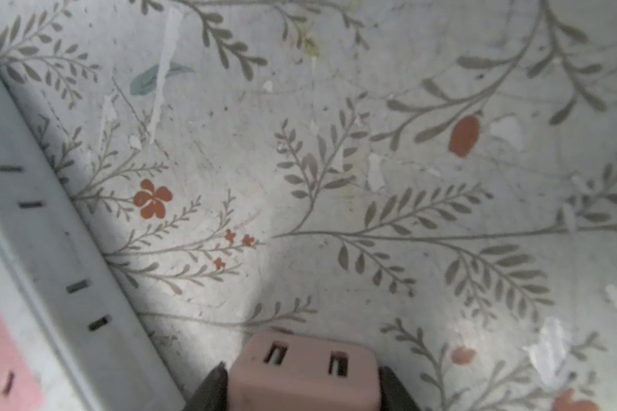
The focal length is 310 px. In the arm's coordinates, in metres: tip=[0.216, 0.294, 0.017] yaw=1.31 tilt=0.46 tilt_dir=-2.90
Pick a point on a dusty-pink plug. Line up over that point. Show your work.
Dusty-pink plug: at (302, 405)
Where the gripper would land: (298, 383)
Offset right in the picture ~ 0.005 m
Offset up in the picture ~ 0.007 m (measured in the arm's xy plane; from this camera angle, the point appears below the landing spot)
Picture right, in the arm's axes = (cos(yaw), sin(yaw)) = (cos(1.31), sin(1.31)) = (0.258, 0.966)
Picture up, in the arm's axes = (-sin(yaw), cos(yaw)) = (-0.966, 0.258)
Move = offset right * picture right + offset up * picture up = 0.005 * (0.258, 0.966) + 0.007 * (-0.966, 0.258) = (-0.005, 0.007) m
Target = tip + move = (0.216, 0.294) + (-0.005, 0.007) = (0.211, 0.301) m
Distance to move = sqrt((-0.005)**2 + 0.007**2) = 0.009 m
Lined up already (within 0.02 m)? 0.009 < 0.02, so yes
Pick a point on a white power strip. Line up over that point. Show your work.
White power strip: at (24, 208)
Where the gripper would land: (298, 383)
Offset right in the picture ~ -0.085 m
Offset up in the picture ~ 0.051 m
Picture right, in the arm's axes = (cos(yaw), sin(yaw)) = (cos(1.31), sin(1.31)) = (0.258, 0.966)
Picture up, in the arm's axes = (-sin(yaw), cos(yaw)) = (-0.966, 0.258)
Move = offset right * picture right + offset up * picture up = -0.085 * (0.258, 0.966) + 0.051 * (-0.966, 0.258) = (-0.071, -0.069) m
Target = tip + move = (0.216, 0.294) + (-0.071, -0.069) = (0.145, 0.225) m
Distance to move = sqrt((-0.071)**2 + (-0.069)**2) = 0.099 m
Lined up already (within 0.02 m)? 0.099 >= 0.02, so no
